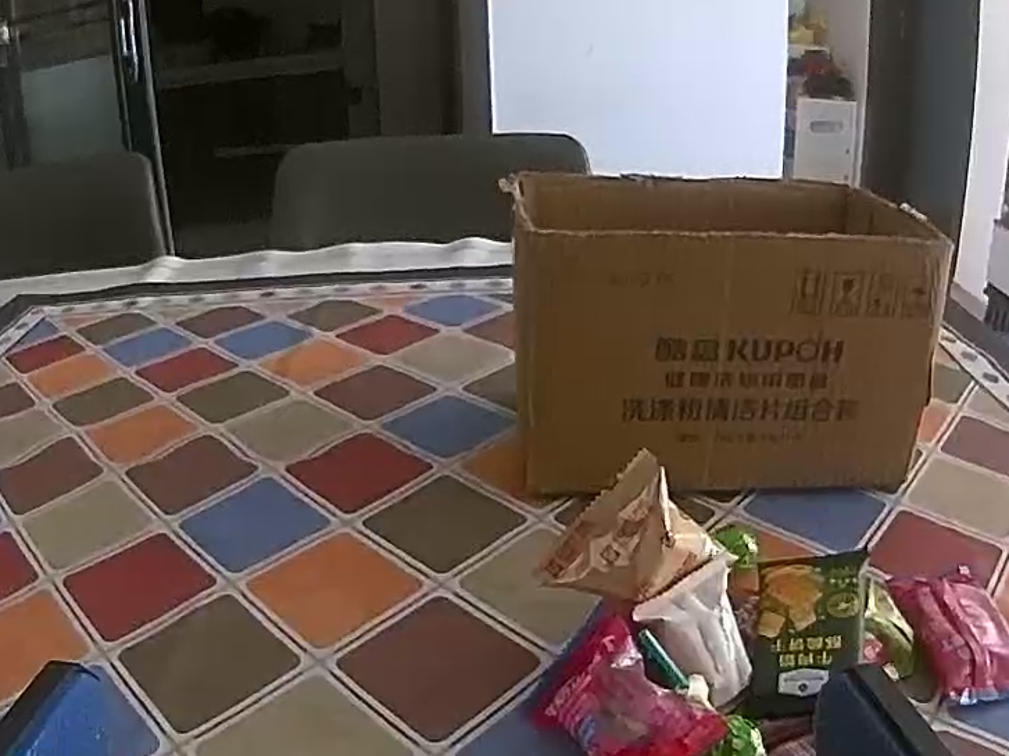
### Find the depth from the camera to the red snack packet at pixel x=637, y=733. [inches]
11.1 in

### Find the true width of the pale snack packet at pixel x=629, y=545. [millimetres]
51 mm

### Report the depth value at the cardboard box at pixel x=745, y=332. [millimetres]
413 mm

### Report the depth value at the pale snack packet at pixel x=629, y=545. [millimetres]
321 mm

